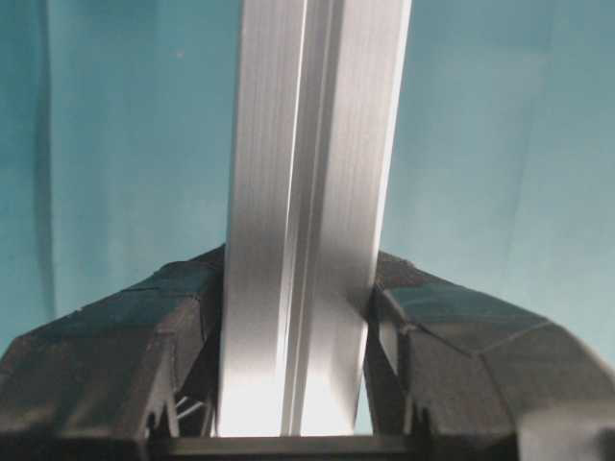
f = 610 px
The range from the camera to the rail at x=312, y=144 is 4.5 inches.
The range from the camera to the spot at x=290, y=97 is 4.4 inches.
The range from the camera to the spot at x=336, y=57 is 4.3 inches.
